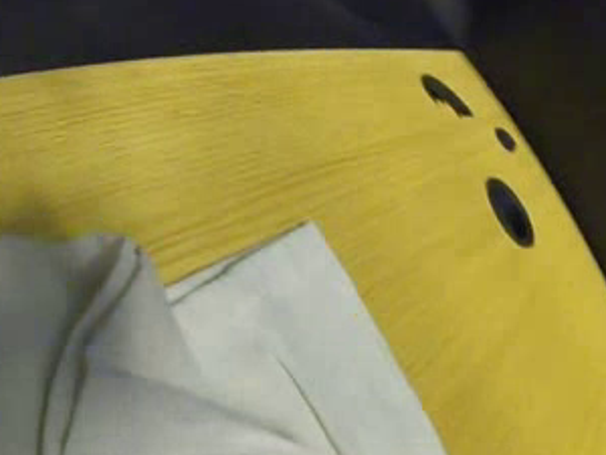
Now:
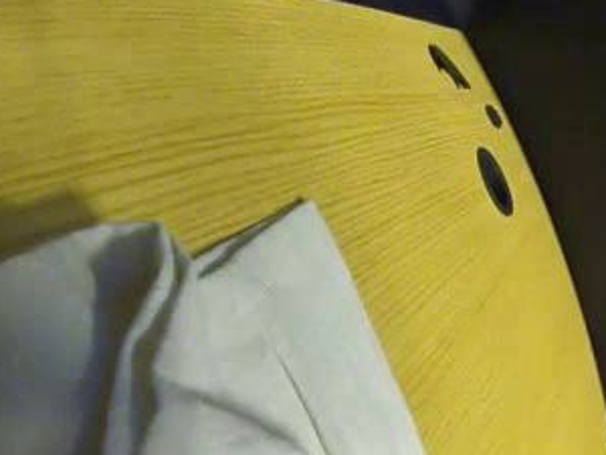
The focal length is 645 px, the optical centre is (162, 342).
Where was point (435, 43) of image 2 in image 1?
[430, 72]
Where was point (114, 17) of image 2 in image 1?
[45, 120]
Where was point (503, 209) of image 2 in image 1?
[523, 239]
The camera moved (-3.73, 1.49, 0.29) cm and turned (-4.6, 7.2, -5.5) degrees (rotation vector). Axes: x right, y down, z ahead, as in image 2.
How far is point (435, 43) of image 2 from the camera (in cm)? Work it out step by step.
Same point in image 1: (430, 72)
Lens distortion: too large to triangulate
Estimated depth ≈ 41.8 cm
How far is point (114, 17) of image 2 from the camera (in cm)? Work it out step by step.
Same point in image 1: (45, 120)
Lens distortion: too large to triangulate
Estimated depth ≈ 17.9 cm
